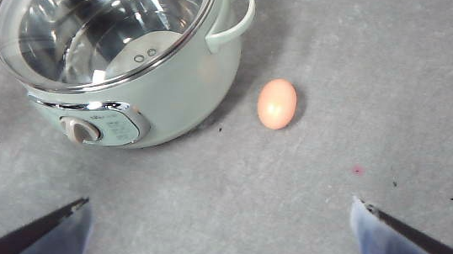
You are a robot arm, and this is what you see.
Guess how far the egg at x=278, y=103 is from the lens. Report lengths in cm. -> 40.4 centimetres
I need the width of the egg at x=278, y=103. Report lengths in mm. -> 43 millimetres
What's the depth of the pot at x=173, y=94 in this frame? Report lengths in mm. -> 364 millimetres
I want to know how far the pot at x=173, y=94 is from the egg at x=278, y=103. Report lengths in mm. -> 113 millimetres
